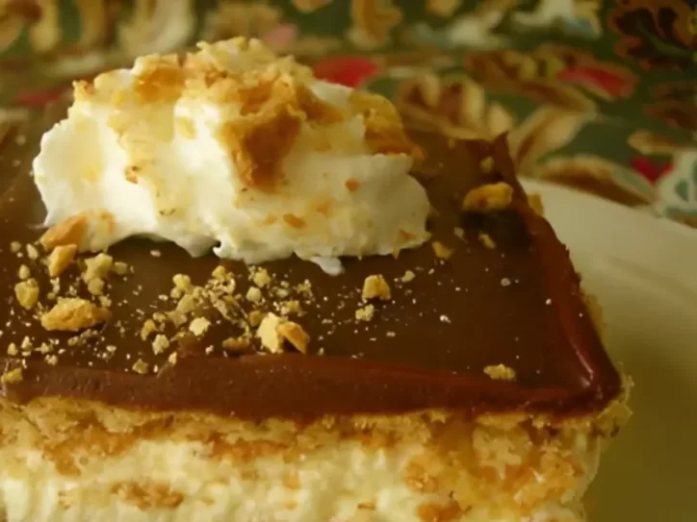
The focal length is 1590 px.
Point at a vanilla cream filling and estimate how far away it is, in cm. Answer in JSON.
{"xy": [240, 511], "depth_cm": 17.1}
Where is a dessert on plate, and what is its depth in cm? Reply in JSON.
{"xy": [239, 376], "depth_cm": 16.2}
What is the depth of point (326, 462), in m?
0.168
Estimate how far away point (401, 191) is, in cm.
18.5
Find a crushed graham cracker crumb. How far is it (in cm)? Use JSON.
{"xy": [73, 315], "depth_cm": 16.7}
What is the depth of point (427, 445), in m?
0.166
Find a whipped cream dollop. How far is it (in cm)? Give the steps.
Pixel: (234, 160)
Edges: (41, 141), (423, 189)
Size in the image = √((423 − 41)² + (189 − 141)²) = 385 px
True size ≈ 4.4 cm
Depth = focal length × true size / size in the image = 1590 × 4.4 / 385 = 18.2 cm
